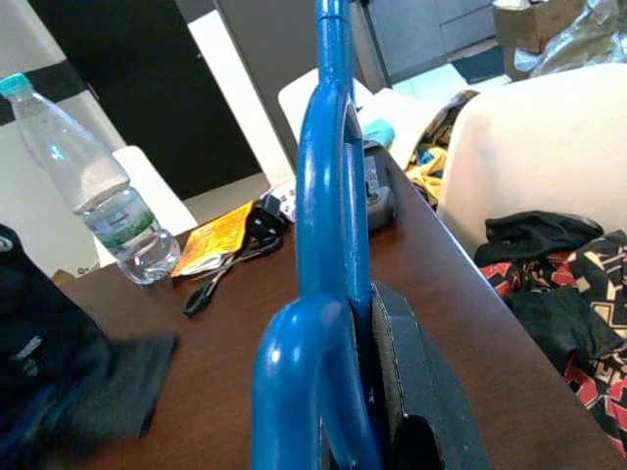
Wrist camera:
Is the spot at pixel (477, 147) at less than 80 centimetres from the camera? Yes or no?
Yes
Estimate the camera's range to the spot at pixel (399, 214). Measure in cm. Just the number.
45.4
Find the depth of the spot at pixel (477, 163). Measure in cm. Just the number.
59.1
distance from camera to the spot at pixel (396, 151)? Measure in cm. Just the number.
109.2
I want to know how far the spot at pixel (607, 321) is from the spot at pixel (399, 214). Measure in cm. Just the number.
27.6
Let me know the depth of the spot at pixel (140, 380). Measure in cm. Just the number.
39.5
